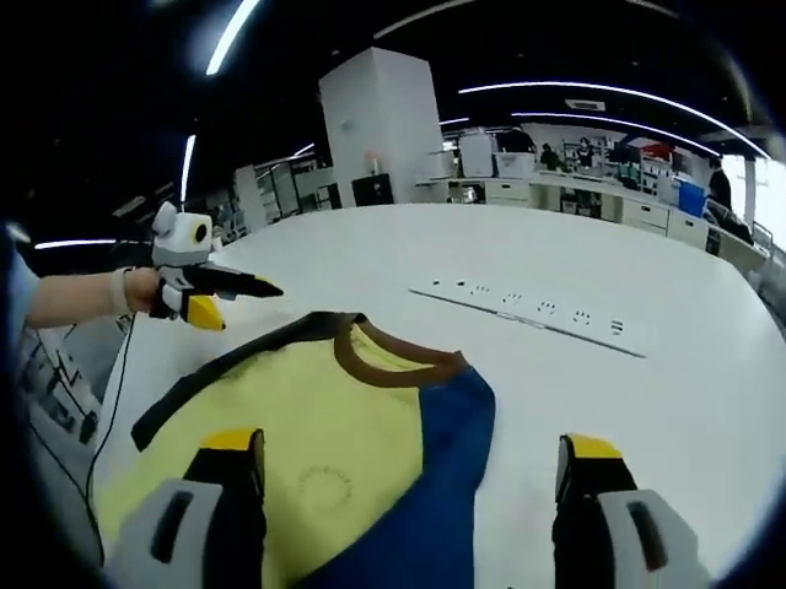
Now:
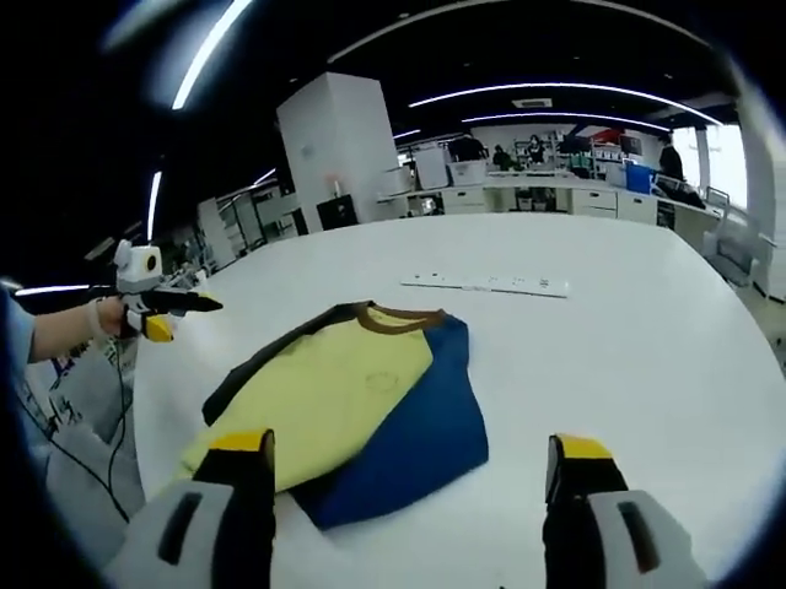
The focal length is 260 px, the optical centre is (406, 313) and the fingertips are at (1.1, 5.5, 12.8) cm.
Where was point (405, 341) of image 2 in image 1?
[386, 404]
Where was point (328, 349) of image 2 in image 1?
[283, 383]
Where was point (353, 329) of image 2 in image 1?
[320, 359]
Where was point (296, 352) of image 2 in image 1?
[244, 377]
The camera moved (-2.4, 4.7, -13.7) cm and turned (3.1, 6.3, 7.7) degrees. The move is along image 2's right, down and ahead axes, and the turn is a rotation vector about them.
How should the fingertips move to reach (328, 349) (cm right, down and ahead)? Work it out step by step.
Match in image 1: (283, 383)
Lens distortion: too large to triangulate
Estimated depth ≈ 33.2 cm
Right of the camera ≈ -10.4 cm
Down from the camera ≈ 4.7 cm
From the fingertips = (right, down, depth) - fingertips = (-10.4, 4.7, 33.2) - (1.1, 5.5, 12.8) = (-11.5, -0.8, 20.4) cm
Between the fingers? no
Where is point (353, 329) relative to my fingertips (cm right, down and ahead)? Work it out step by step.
Match in image 1: (320, 359)
Lens distortion: small
Without the rotation = (320, 359) rotated by (-3.1, -6.3, -7.7) degrees = (294, 390)
Parallax in y = 390 - 329 = 61 px
Pixels from centre = 390 - 313 = 77 px
Depth = (focal length · move down - pixels from centre · move ahead) / parallax = (260 · 4.7 - 77 · (-13.7)) / 61 = (1222 - (-1054.9)) / 61 = 2276.9 / 61 = 37.3 cm
Right of the camera ≈ -7.8 cm
Down from the camera ≈ 2.3 cm
From the fingertips = (right, down, depth) - fingertips = (-7.8, 2.3, 37.3) - (1.1, 5.5, 12.8) = (-8.9, -3.2, 24.5) cm
Between the fingers? no
